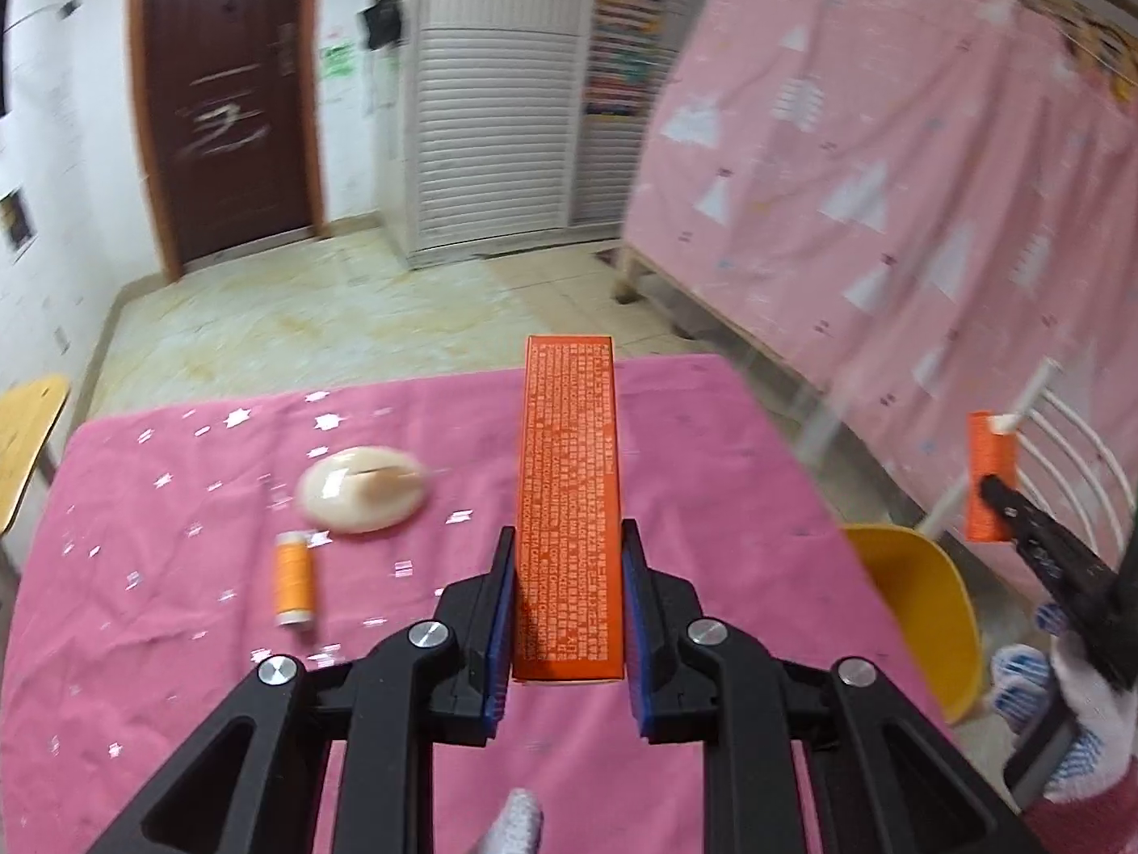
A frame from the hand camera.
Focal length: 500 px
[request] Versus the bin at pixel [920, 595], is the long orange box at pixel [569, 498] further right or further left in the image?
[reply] Left.
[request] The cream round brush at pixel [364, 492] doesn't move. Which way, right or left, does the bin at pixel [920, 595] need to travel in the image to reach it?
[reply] Left.
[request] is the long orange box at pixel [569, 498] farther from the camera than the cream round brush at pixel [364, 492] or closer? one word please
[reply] Closer.
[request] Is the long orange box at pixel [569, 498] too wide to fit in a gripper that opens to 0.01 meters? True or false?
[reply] True.
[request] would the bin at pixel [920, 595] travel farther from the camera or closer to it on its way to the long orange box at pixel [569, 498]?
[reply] Closer.
